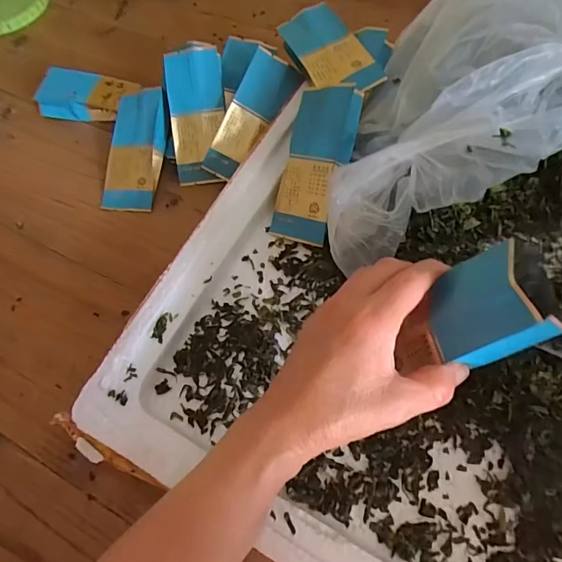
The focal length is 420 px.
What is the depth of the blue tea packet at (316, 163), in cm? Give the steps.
Edges: (336, 86), (297, 241)
True size ≈ 13.3 cm
Apparent size = √((336 − 297)² + (241 − 86)²) = 160 px
Distance = focal length × true size / apparent size = 420 × 13.3 / 160 = 34.9 cm
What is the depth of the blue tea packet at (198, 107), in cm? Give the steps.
Edges: (190, 47), (201, 184)
True size ≈ 13.8 cm
Apparent size = √((201 − 190)² + (184 − 47)²) = 137 px
Distance = focal length × true size / apparent size = 420 × 13.8 / 137 = 42.3 cm
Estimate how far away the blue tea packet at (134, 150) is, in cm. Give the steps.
Edges: (147, 88), (126, 211)
True size ≈ 12.8 cm
Apparent size = √((147 − 126)² + (211 − 88)²) = 125 px
Distance = focal length × true size / apparent size = 420 × 12.8 / 125 = 43.0 cm
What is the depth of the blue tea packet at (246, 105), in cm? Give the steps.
Edges: (282, 59), (222, 179)
True size ≈ 13.0 cm
Apparent size = √((282 − 222)² + (179 − 59)²) = 134 px
Distance = focal length × true size / apparent size = 420 × 13.0 / 134 = 40.7 cm
